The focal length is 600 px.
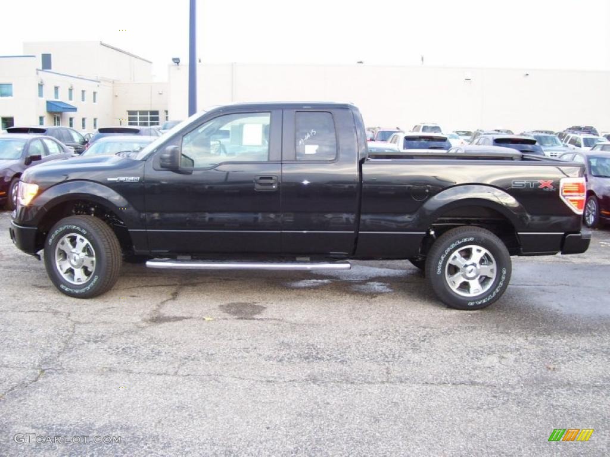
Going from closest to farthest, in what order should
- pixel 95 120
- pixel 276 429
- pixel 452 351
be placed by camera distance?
pixel 276 429
pixel 452 351
pixel 95 120

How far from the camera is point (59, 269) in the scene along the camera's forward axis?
6098mm

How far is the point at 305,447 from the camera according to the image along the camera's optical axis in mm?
3414

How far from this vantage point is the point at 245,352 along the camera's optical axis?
189 inches

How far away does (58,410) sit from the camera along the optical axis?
3.78 meters

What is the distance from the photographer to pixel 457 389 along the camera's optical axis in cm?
423

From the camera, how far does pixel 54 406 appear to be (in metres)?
3.84

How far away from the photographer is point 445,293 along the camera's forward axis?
5969mm

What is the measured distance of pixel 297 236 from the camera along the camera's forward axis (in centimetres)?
598

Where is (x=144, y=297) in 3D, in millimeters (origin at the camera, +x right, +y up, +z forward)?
(-1685, -722, 6328)

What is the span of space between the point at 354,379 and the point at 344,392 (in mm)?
233

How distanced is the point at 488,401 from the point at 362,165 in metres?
2.68

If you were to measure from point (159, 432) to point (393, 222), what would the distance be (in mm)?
3201

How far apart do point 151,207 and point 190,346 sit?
167 cm

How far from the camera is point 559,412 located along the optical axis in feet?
12.8

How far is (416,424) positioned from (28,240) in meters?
4.42

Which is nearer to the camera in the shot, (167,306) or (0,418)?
(0,418)

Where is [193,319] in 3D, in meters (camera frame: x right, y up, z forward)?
(-1.03, -0.85, 5.60)

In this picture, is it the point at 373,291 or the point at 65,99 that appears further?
the point at 65,99

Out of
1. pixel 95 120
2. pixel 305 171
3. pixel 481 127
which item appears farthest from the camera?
pixel 95 120

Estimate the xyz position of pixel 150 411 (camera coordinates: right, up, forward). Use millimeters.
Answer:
(-973, -1153, 3793)

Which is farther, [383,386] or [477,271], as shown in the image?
[477,271]

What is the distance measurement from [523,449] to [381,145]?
14697 millimetres
